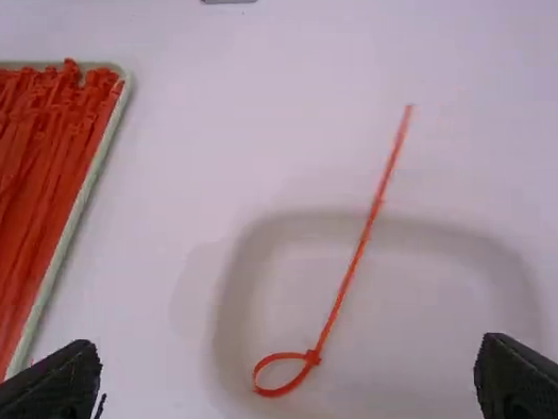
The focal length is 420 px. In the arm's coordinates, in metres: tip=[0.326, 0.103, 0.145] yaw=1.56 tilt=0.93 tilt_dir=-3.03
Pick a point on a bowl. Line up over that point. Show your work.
Bowl: at (444, 311)
Going straight down, the gripper lands at: (338, 394)
Offset right in the image ≈ 0.069 m
Offset up in the image ≈ 0.048 m
Image right, in the arm's axes = (cos(yaw), sin(yaw)) = (cos(1.56), sin(1.56)) = (0.011, 1.000)
Image up, in the arm's axes = (-sin(yaw), cos(yaw)) = (-1.000, 0.011)
Move = offset right * image right + offset up * image up = 0.069 * (0.011, 1.000) + 0.048 * (-1.000, 0.011) = (-0.047, 0.070) m
New position = tip + move = (0.326, 0.103) + (-0.047, 0.070) = (0.279, 0.173) m
Distance to move = sqrt((-0.047)^2 + 0.070^2) = 0.084 m
Lined up before the move (within 0.02 m)? 0.084 >= 0.02, so no
